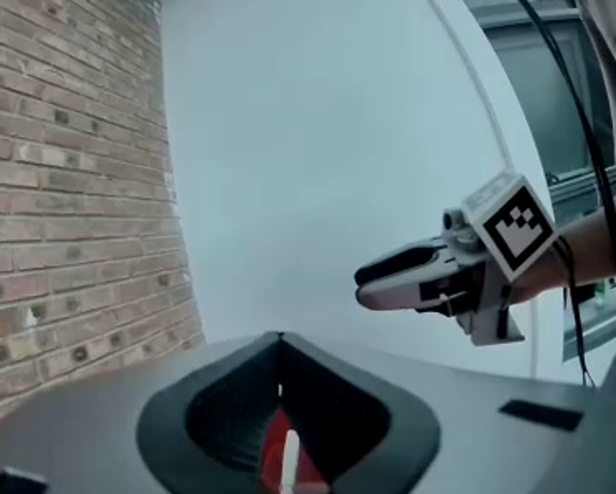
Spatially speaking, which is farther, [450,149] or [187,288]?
[187,288]

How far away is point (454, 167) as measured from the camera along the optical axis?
62.5 cm

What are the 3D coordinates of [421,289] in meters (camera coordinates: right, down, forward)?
(0.102, 0.040, 0.220)

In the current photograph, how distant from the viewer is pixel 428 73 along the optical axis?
60.2 cm

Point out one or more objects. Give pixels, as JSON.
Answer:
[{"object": "remote", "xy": [289, 460]}]

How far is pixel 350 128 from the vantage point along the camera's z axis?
2.201 ft

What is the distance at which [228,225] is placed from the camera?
786 mm

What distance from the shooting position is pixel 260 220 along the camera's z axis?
760 millimetres

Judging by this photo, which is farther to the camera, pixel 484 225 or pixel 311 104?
pixel 311 104

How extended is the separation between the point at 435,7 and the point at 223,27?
0.775 meters

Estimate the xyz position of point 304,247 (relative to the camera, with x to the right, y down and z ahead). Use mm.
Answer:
(-9, 1, 738)

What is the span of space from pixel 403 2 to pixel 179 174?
3.269 ft

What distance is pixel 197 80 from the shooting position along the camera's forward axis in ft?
2.480

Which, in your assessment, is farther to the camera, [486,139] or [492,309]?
[486,139]

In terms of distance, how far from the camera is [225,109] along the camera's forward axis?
0.746 m

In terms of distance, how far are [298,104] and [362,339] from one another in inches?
28.90

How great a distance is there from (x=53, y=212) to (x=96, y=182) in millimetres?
153

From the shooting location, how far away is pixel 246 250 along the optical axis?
78.1 cm
